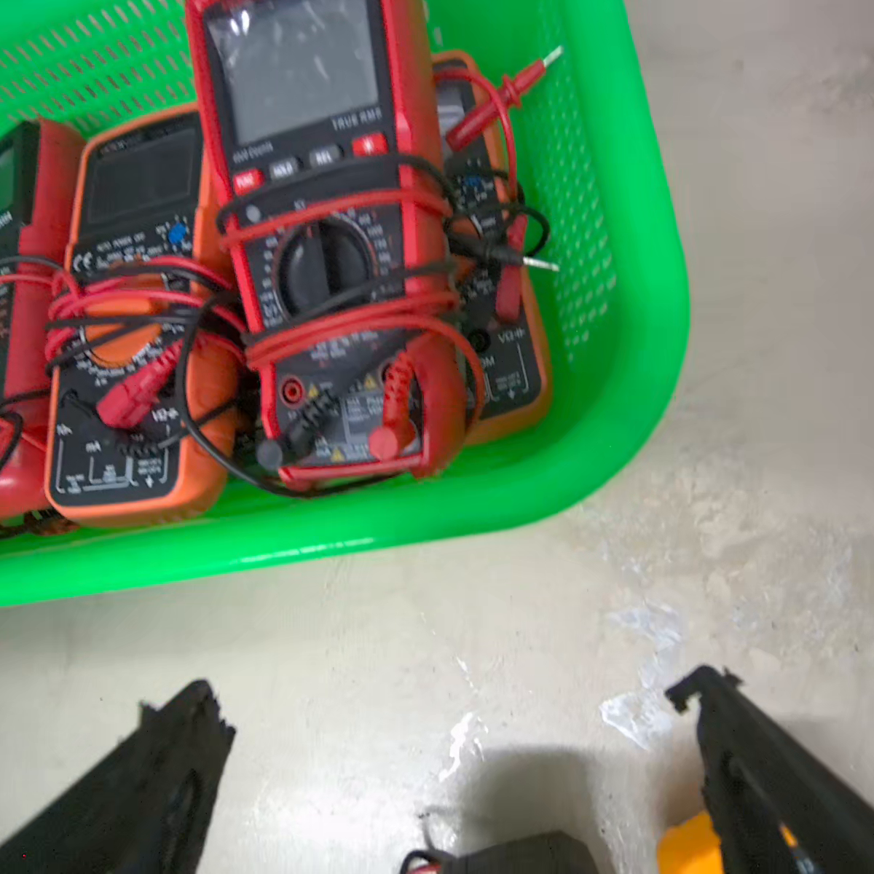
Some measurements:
How much do I need to move up or down, in my own frame, to center the gripper on the red-and-black multimeter located at x=316, y=92, in centimeters? up by 11.0
how do i move the hand so it points straight at the orange multimeter located at x=505, y=332, left/right and up/down
In centimeters, please. right by 2.1, then up by 2.7
How far is the red-and-black multimeter located at x=316, y=92 in front of your fingers, counting only the direction they point, in centimeters? 13.3
What's the lateral misalignment of the red-and-black multimeter located at x=316, y=92 relative to the jaws, in centimeters? left by 4.8
